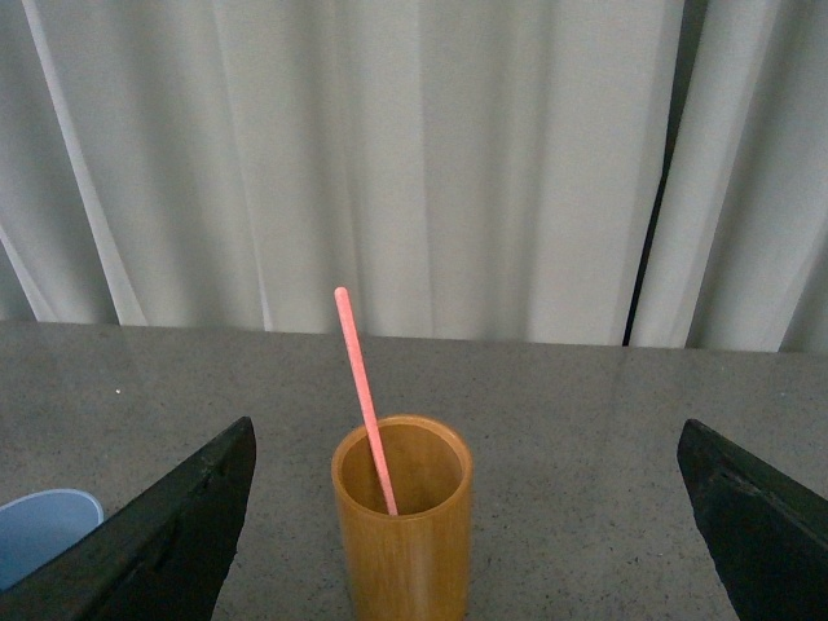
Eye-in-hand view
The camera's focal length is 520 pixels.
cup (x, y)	x=38, y=529
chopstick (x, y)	x=364, y=390
